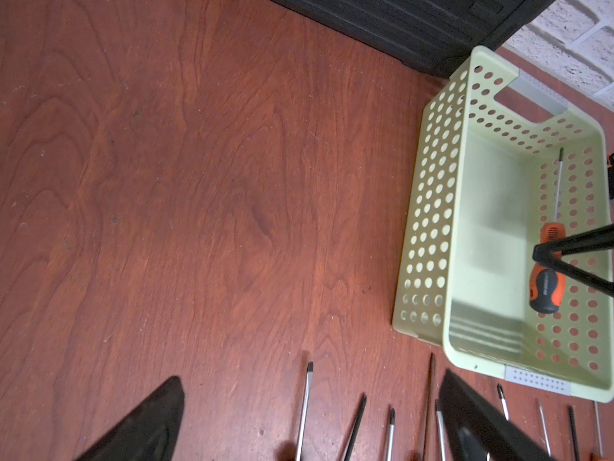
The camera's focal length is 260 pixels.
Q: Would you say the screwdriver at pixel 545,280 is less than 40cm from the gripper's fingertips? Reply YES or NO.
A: YES
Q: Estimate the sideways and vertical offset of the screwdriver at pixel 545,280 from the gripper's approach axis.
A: right by 23.1cm / down by 7.0cm
